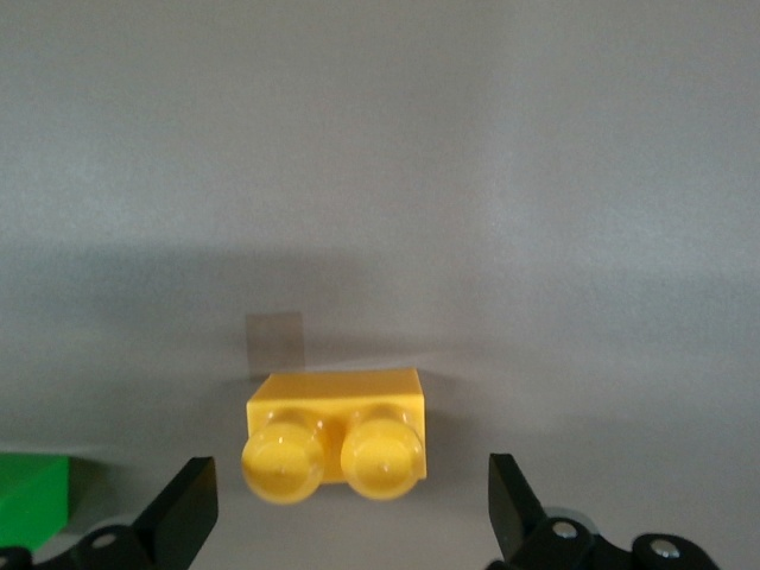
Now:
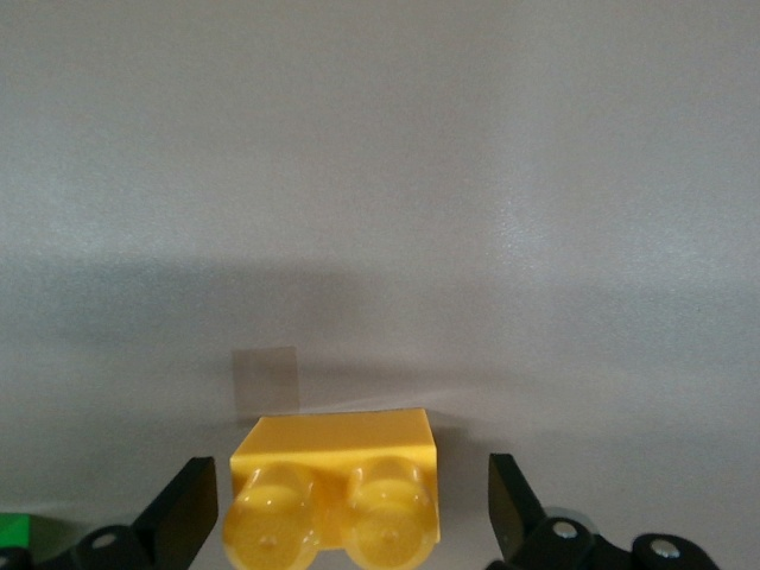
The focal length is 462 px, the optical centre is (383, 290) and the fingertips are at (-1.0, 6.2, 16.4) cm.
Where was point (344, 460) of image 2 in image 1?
[344, 406]
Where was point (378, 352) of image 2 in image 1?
[375, 318]
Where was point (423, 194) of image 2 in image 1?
[417, 176]
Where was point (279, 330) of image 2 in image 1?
[287, 298]
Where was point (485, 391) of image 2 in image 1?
[470, 353]
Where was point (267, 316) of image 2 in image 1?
[277, 285]
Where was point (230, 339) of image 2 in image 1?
[243, 305]
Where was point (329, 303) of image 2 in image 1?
[332, 274]
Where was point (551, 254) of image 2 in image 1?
[531, 232]
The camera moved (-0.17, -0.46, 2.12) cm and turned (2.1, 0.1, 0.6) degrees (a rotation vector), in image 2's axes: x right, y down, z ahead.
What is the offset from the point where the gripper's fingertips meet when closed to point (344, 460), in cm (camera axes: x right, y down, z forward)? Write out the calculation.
In image 1: (344, 406)
Lens distortion: small
With the camera's turn undone = (344, 406) rotated by (-2.1, -0.1, -0.6) degrees = (344, 425)
Disparity in y = 425 - 460 = -35 px
Pixels from centre = 425 - 290 = 135 px
Depth = (focal length · move down - pixels from centre · move ahead) / disparity = (462 · (-0.46) - 135 · 2.12) / (-35) = (-212.52 - 286.2) / (-35) = -498.72 / (-35) = 14.2 cm
Right of the camera = (x - centre x) · depth / focal length = (344 - 383) · 14.2 / 462 = -1.2 cm
Down from the camera = (y - centre y) · depth / focal length = (460 - 290) · 14.2 / 462 = 5.2 cm
From the fingertips = (right, down, depth) - fingertips = (-1.2, 5.2, 14.2) - (-1.0, 6.2, 16.4) = (-0.2, -1.0, -2.2) cm
Is that point where the fingertips would close? maybe
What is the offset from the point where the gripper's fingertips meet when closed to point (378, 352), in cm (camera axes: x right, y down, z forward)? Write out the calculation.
In image 1: (375, 318)
Lens distortion: small
With the camera's turn undone = (375, 318) rotated by (-2.1, -0.1, -0.6) degrees = (375, 335)
Disparity in y = 335 - 352 = -17 px
Pixels from centre = 335 - 290 = 45 px
Depth = (focal length · move down - pixels from centre · move ahead) / disparity = (462 · (-0.46) - 45 · 2.12) / (-17) = (-212.52 - 95.4) / (-17) = -307.92 / (-17) = 18.1 cm
Right of the camera = (x - centre x) · depth / focal length = (378 - 383) · 18.1 / 462 = -0.2 cm
Down from the camera = (y - centre y) · depth / focal length = (352 - 290) · 18.1 / 462 = 2.4 cm
From the fingertips = (right, down, depth) - fingertips = (-0.2, 2.4, 18.1) - (-1.0, 6.2, 16.4) = (0.8, -3.8, 1.7) cm
Is that point where the fingertips would close? no
